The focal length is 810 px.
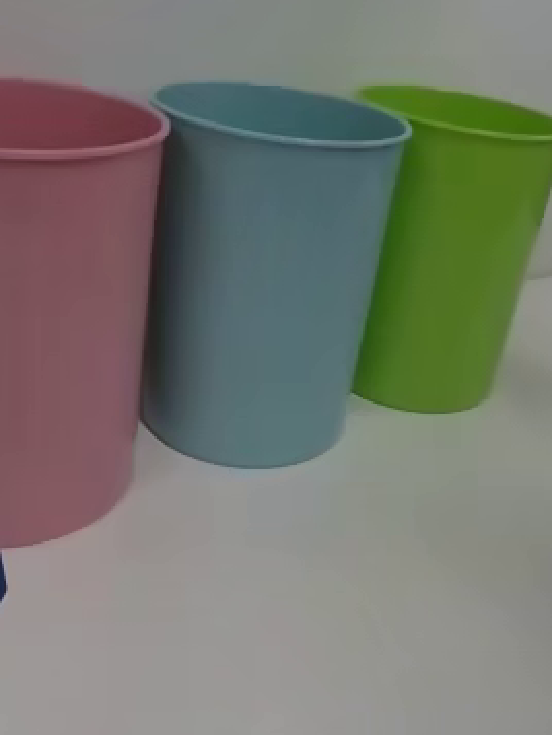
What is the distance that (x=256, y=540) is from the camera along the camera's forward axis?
1.573 ft

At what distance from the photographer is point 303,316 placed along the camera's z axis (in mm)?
496

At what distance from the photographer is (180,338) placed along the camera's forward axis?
515 millimetres

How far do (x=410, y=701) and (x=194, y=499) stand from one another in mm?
182

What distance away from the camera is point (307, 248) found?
0.472 metres

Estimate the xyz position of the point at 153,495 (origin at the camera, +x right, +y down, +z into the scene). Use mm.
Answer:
(-75, 78, 507)

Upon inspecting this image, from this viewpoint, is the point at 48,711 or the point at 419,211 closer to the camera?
the point at 48,711

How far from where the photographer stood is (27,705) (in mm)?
368

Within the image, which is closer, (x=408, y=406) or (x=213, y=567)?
(x=213, y=567)

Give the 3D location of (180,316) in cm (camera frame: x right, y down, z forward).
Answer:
(-5.9, -3.3, 50.6)

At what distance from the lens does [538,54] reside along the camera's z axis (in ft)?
2.493

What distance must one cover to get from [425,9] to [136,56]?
264 millimetres

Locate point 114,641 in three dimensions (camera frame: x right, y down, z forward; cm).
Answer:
(-7.8, 13.2, 40.2)

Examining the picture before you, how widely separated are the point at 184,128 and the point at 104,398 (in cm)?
15.6

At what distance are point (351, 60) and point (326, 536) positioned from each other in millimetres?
383

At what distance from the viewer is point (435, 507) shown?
527 millimetres

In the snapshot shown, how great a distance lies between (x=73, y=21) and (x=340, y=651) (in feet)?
1.343

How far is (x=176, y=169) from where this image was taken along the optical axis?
1.524 feet

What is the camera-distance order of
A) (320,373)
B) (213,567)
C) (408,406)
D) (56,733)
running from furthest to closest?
(408,406) > (320,373) > (213,567) > (56,733)

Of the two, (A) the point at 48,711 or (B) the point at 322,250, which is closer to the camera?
(A) the point at 48,711

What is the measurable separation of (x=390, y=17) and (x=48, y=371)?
0.424 meters

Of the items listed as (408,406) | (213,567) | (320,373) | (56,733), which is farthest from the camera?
(408,406)

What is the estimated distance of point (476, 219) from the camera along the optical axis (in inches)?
22.03
